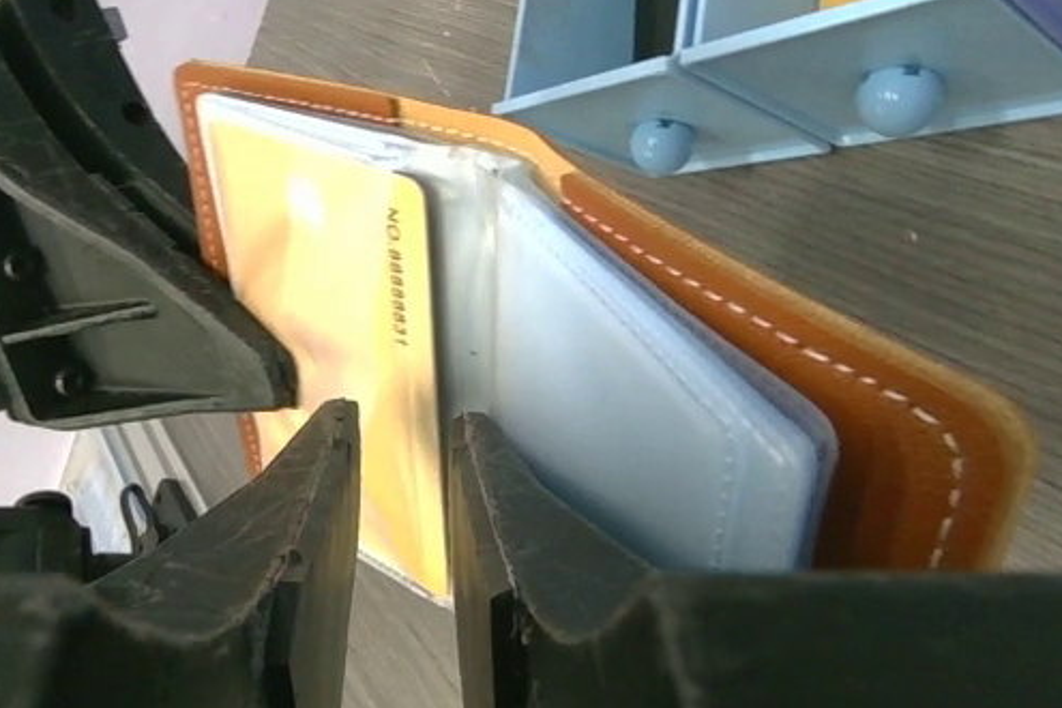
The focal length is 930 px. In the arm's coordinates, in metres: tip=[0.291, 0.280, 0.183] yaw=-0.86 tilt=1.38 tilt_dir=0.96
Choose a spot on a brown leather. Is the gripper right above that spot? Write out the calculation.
Brown leather: pixel (936, 449)
Spot straight below the gripper: (408, 424)
Gap right in the picture: about 0.077 m
Gap up in the picture: about -0.018 m
Picture right, in the arm's axes = (cos(yaw), sin(yaw)) = (cos(-0.86), sin(-0.86)) = (0.652, -0.758)
Picture up, in the arm's axes = (-sin(yaw), cos(yaw)) = (0.758, 0.652)
Move = gap right * picture right + gap up * picture up = 0.077 * (0.652, -0.758) + (-0.018) * (0.758, 0.652) = (0.037, -0.070) m
New position = tip + move = (0.291, 0.280) + (0.037, -0.070) = (0.328, 0.210) m
Distance to move = sqrt(0.037^2 + (-0.070)^2) = 0.079 m
Lined up (within 0.02 m)? 0.079 >= 0.02, so no
